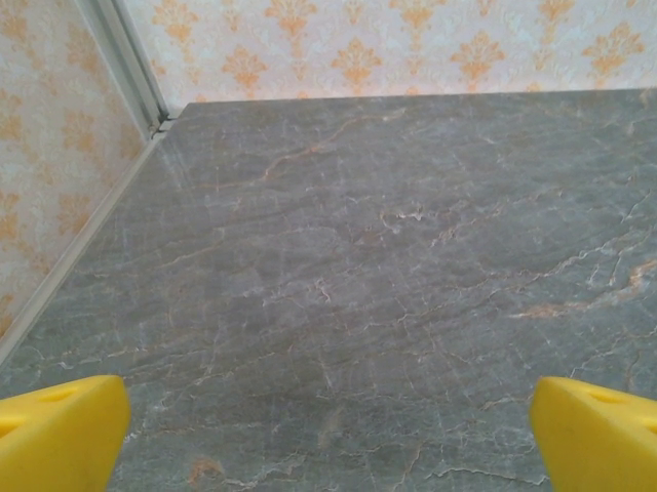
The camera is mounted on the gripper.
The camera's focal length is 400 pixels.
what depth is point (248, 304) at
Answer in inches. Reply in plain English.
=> About 12.1 inches.
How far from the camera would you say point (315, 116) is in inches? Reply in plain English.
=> 19.1 inches from the camera.
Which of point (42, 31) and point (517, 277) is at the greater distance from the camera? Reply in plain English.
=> My answer is point (42, 31).
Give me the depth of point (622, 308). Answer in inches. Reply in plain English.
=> Estimated at 10.7 inches.
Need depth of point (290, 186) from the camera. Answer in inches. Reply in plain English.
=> Around 15.7 inches.
